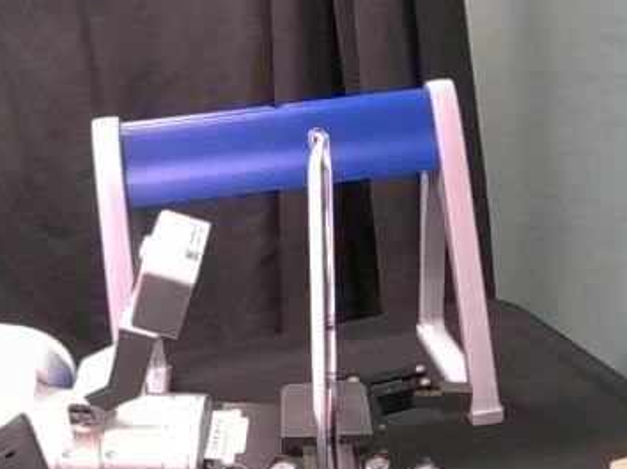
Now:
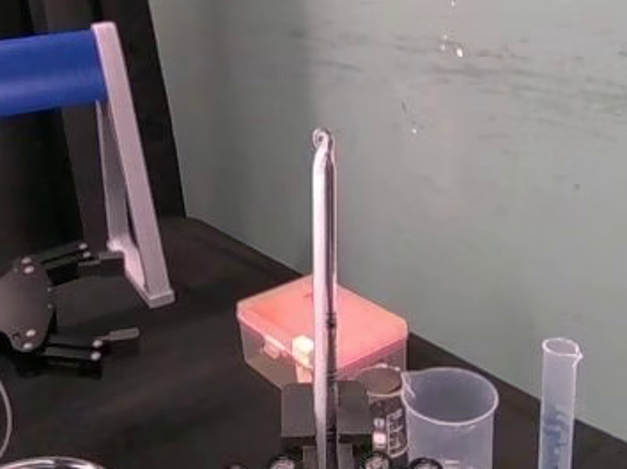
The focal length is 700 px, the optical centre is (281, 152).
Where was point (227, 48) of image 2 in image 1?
[550, 100]
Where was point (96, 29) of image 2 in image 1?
[431, 88]
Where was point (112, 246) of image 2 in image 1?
[425, 336]
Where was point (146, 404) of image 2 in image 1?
out of view
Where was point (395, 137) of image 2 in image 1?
out of view
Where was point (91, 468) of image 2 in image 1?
out of view
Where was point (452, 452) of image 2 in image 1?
out of view
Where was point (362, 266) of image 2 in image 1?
out of view
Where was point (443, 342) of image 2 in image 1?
out of view
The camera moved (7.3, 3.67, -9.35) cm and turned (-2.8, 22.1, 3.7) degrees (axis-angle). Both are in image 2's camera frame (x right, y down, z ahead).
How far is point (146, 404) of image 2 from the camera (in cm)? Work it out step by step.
In image 1: out of view, so can't triangulate
Depth ~ 53.8 cm
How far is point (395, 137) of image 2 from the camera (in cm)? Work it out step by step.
In image 1: out of view, so can't triangulate
Depth ~ 97.0 cm
